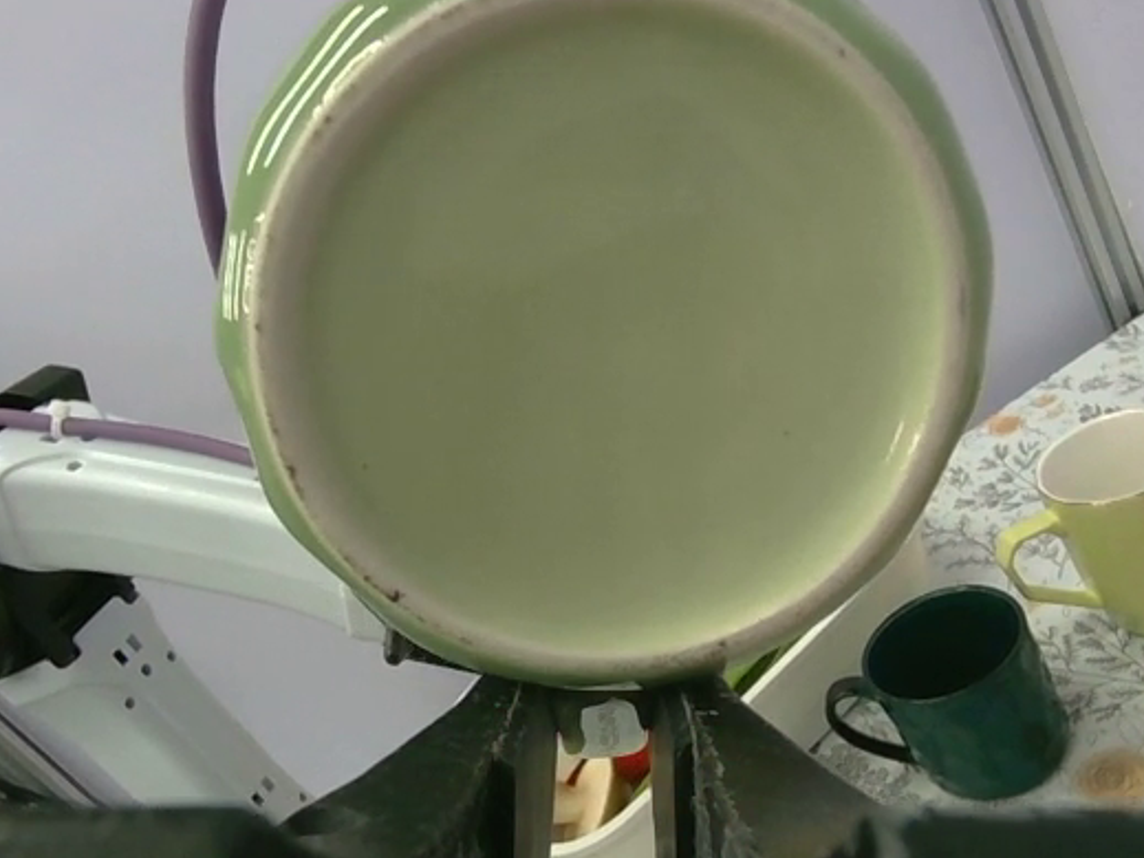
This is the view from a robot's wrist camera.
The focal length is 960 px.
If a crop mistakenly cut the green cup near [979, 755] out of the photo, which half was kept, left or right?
Left
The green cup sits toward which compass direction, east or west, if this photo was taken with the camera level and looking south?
West
